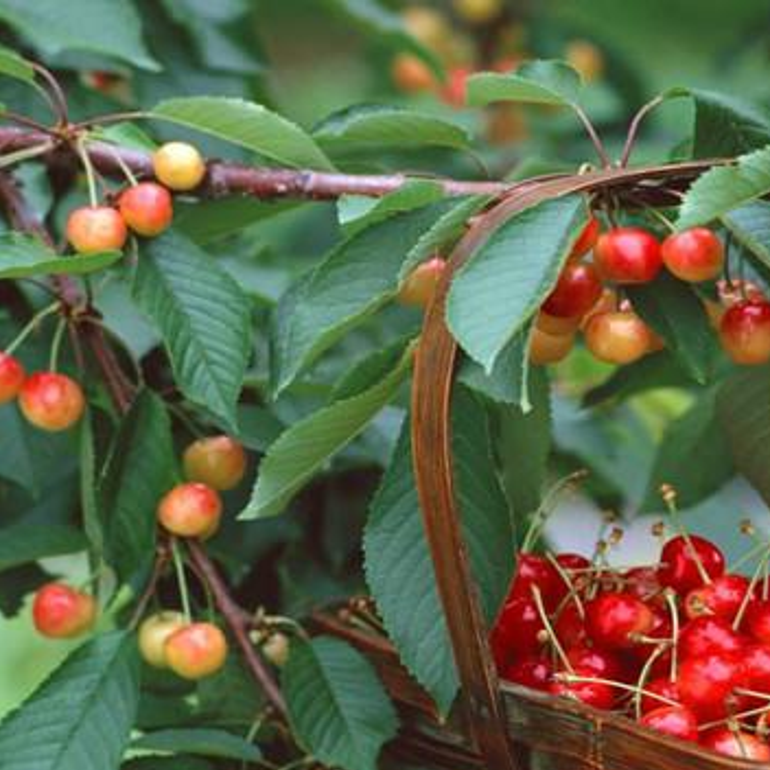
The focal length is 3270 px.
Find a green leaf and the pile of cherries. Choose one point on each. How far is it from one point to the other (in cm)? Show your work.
Green leaf: at (414, 558), depth ≈ 111.0 cm
Pile of cherries: at (766, 659), depth ≈ 106.1 cm
Gap across the image ≈ 12.2 cm
Depth gap = 111.0 - 106.1 = 4.9 cm
Distance = √(gap across the image² + depth gap²) = √(12.2² + 4.9²) = 13.1 cm
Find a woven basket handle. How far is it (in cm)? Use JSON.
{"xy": [442, 462], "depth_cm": 103.8}
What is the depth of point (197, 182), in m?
1.188
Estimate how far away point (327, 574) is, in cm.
135.4
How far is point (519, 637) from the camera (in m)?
1.132
